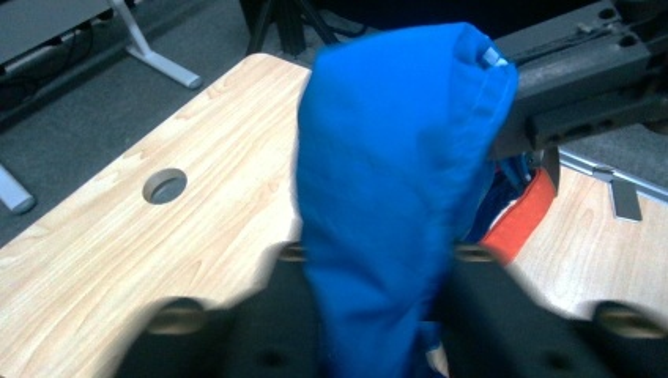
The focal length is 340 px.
(1) I need to know if the point at (582, 211) is closer than 200 mm to the camera.
A. No
B. Yes
Solution: A.
(2) I need to know if the point at (232, 27) is closer than 1000 mm to the camera.
A. Yes
B. No
Solution: B.
(3) I need to know if the strap seen at (526, 216) is closer than 40 mm to the camera.
A. No
B. Yes
Solution: A.
(4) I need to know if the point at (304, 62) is closer than 3000 mm to the camera.
A. No
B. Yes
Solution: B.
(5) I need to know if the point at (100, 202) is closer than 200 mm to the camera.
A. Yes
B. No
Solution: B.
